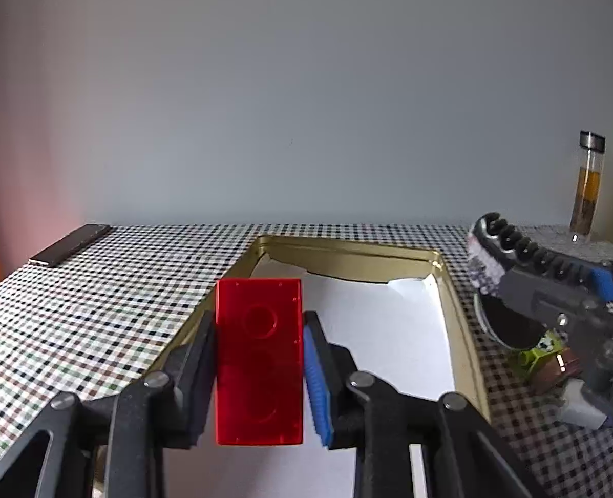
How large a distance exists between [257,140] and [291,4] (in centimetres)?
23.0

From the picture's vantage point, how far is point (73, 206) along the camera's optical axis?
514 millimetres

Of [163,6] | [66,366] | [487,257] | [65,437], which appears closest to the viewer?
[65,437]

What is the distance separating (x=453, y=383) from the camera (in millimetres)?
194

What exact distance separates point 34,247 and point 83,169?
29.4cm

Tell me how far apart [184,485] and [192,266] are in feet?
0.92

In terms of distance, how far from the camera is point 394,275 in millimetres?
326

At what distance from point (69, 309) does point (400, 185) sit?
0.50 metres

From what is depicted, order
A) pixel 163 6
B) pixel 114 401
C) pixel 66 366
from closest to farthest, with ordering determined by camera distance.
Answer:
pixel 114 401
pixel 66 366
pixel 163 6

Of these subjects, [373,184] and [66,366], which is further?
[373,184]

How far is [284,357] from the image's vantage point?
0.323ft

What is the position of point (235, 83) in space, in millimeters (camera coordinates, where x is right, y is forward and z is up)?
(-102, 428, 256)

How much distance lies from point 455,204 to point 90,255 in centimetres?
59.9

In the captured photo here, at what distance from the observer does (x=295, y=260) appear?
1.132ft

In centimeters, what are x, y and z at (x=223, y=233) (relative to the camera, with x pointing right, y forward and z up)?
(-12.8, 47.1, 2.3)

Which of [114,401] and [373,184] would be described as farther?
[373,184]

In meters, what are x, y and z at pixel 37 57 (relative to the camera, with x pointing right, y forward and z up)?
(-0.534, 0.371, 0.401)

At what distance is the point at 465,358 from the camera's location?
18.2 centimetres

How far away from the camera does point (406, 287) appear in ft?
1.03

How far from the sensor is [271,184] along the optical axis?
1.632 feet

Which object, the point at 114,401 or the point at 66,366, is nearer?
the point at 114,401

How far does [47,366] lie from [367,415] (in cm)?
27.8

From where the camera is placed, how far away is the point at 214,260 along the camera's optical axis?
0.39m
